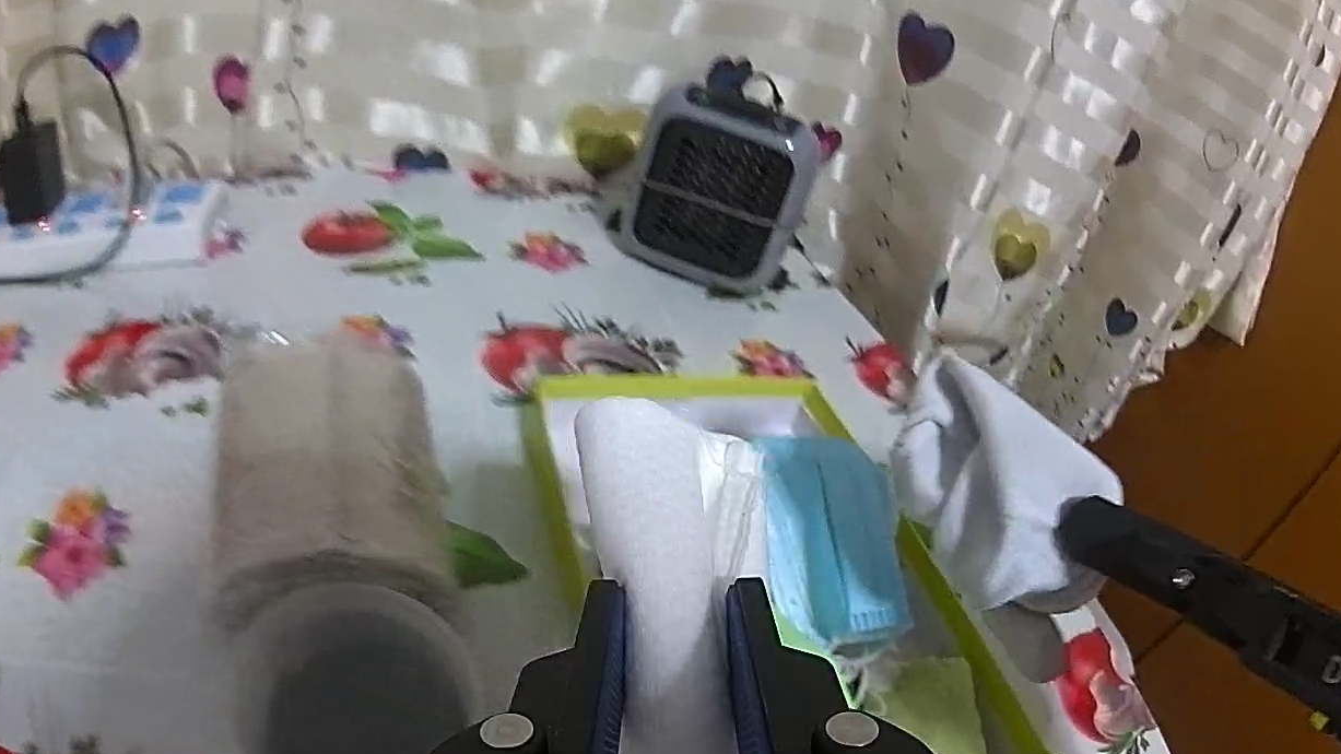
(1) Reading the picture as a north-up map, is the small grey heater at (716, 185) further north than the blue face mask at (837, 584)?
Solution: Yes.
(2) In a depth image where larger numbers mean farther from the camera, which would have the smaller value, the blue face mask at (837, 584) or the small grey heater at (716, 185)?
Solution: The blue face mask.
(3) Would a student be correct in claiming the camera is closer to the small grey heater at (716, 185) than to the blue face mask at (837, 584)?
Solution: No.
